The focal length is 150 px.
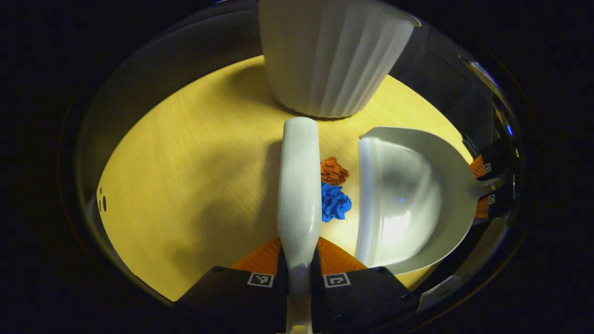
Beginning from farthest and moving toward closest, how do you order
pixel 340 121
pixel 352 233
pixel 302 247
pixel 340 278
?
pixel 340 121, pixel 352 233, pixel 302 247, pixel 340 278

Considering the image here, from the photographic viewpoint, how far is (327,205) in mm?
145

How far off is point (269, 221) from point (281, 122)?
14.9 cm

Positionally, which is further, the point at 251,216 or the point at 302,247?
the point at 251,216

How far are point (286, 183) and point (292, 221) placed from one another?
0.110 feet

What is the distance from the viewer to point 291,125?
139mm

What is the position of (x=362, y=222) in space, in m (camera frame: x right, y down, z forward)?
(0.074, 0.068, 0.147)

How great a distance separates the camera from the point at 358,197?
6.22 inches

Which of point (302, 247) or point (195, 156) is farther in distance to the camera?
point (195, 156)

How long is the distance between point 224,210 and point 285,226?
94 mm

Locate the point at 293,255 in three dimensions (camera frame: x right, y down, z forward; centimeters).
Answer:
(-0.3, 7.2, 9.2)

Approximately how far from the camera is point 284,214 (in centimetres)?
10.5

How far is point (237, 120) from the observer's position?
0.206 metres

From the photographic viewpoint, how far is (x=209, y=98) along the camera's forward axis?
22.4 centimetres

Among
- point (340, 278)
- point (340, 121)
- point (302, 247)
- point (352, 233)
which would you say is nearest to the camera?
point (340, 278)

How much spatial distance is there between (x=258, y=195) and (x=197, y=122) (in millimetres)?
186

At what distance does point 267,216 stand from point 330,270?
9.6 centimetres

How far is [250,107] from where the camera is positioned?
0.705 ft

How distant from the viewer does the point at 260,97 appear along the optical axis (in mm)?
222

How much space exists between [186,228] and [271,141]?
0.594 ft

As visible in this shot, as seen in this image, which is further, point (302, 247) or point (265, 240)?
point (265, 240)

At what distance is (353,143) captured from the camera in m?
0.187

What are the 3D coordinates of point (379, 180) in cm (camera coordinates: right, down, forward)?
(10.3, 1.6, 16.4)
